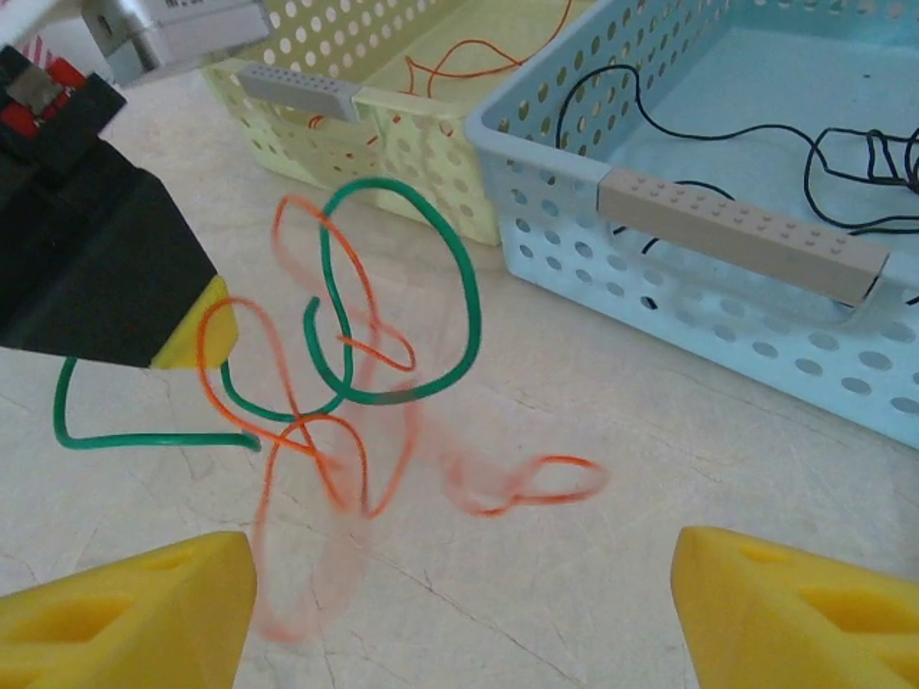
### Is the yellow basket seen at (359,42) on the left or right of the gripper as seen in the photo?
left

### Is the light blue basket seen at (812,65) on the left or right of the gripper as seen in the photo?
right

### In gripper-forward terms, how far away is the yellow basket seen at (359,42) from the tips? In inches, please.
15.4in

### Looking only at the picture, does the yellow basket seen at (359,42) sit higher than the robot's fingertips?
yes

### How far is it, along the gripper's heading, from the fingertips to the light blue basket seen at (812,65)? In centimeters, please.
30.9cm

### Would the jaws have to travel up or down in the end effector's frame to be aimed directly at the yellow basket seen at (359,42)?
up

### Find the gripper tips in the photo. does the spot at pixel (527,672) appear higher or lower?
lower

